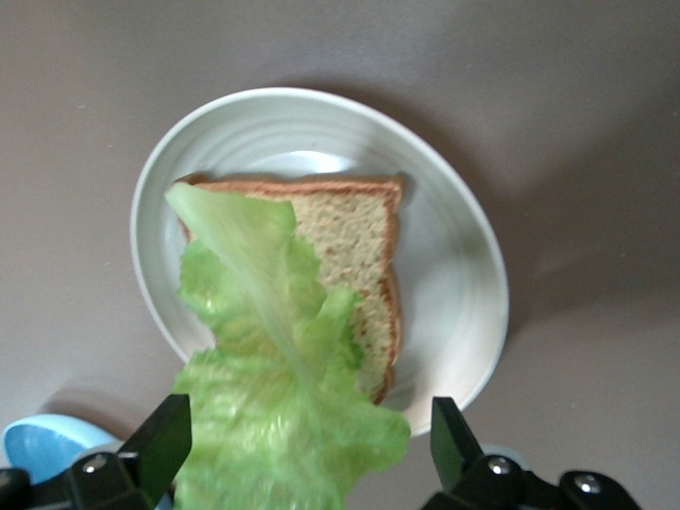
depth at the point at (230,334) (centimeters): 15.2
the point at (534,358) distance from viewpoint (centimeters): 21.1
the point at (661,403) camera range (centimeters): 19.9
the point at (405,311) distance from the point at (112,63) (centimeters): 20.4
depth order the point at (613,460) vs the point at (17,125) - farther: point at (17,125)
